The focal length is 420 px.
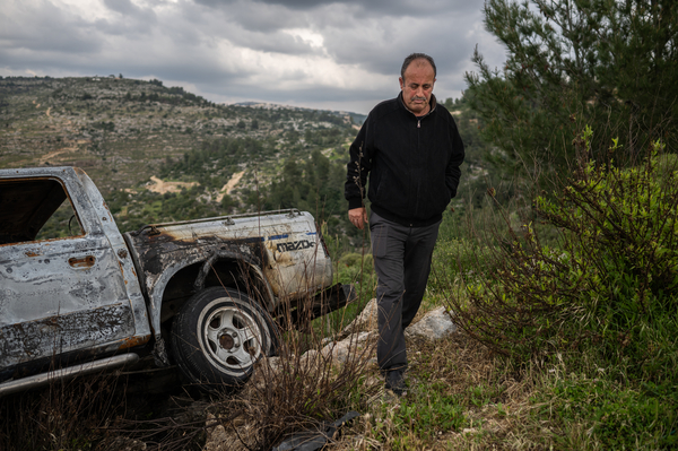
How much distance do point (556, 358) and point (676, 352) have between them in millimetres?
626

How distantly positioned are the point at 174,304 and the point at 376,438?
2242 millimetres

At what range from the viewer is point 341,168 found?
162ft

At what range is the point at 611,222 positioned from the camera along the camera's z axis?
8.93 feet

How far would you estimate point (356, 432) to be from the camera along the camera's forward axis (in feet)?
7.55

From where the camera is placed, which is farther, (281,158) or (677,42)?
(281,158)

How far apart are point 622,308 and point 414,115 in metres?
1.92

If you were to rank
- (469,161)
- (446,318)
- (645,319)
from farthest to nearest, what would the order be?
(469,161), (446,318), (645,319)

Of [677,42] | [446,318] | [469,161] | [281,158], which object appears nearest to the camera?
[446,318]

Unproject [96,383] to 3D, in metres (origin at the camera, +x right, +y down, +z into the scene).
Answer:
(-1.74, 1.14, 2.99)

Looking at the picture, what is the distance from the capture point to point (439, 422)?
2363 mm

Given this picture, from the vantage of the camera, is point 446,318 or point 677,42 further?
point 677,42

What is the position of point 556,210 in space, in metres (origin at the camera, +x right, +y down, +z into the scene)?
(1.60, -0.11, 3.06)

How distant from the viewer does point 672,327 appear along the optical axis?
2.56m

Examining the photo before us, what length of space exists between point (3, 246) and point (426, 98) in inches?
120

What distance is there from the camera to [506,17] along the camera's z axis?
20.8 ft

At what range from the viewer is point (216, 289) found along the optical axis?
346 cm

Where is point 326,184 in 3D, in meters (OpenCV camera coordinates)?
(-1.45, -4.54, 46.44)

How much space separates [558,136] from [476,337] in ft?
12.1

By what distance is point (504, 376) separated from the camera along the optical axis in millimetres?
2803

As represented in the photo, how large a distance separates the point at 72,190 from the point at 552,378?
362 centimetres

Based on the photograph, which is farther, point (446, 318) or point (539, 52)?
point (539, 52)

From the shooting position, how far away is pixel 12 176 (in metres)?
2.95
